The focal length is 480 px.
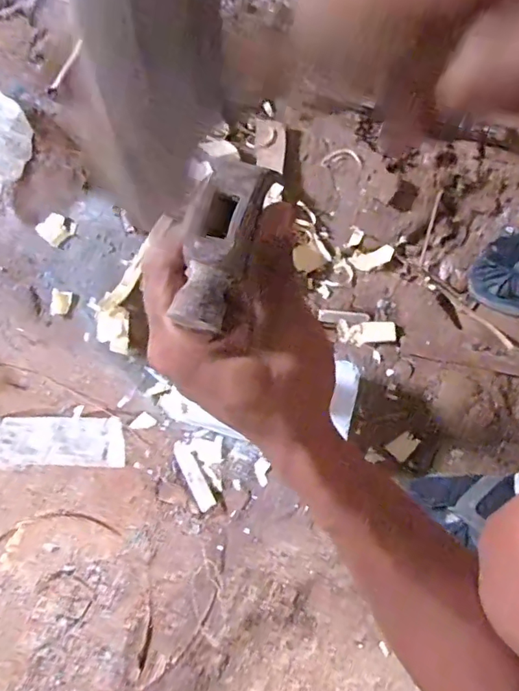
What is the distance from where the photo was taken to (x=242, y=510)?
58.0cm

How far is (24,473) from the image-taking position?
57.0cm

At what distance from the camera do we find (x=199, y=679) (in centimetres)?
51.3

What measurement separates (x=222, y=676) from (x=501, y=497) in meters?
0.352

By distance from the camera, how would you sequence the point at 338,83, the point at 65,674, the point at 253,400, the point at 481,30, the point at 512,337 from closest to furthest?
the point at 481,30 → the point at 338,83 → the point at 253,400 → the point at 65,674 → the point at 512,337

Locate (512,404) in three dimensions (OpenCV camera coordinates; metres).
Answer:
(0.324, 0.075, 0.614)

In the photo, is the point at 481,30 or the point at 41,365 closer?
the point at 481,30

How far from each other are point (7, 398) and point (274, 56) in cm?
55.9

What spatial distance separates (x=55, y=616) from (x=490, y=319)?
64.9 centimetres

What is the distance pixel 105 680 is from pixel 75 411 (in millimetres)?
302

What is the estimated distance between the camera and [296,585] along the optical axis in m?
0.538

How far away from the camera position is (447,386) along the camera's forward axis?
24.46 inches

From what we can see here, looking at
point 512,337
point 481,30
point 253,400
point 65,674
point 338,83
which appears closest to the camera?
point 481,30

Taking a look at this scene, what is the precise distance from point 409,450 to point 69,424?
1.387ft

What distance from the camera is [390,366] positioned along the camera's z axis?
63.3cm

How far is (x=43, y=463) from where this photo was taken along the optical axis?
576 mm

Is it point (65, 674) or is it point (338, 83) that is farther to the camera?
point (65, 674)

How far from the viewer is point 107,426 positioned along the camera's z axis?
60.1cm

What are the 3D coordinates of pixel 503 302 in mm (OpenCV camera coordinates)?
(318, -56, 627)

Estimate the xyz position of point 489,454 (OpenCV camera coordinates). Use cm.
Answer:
(28.8, 13.7, 60.1)

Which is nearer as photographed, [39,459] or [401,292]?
[39,459]

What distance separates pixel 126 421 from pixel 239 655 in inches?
11.53

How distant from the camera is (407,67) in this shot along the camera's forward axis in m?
0.149
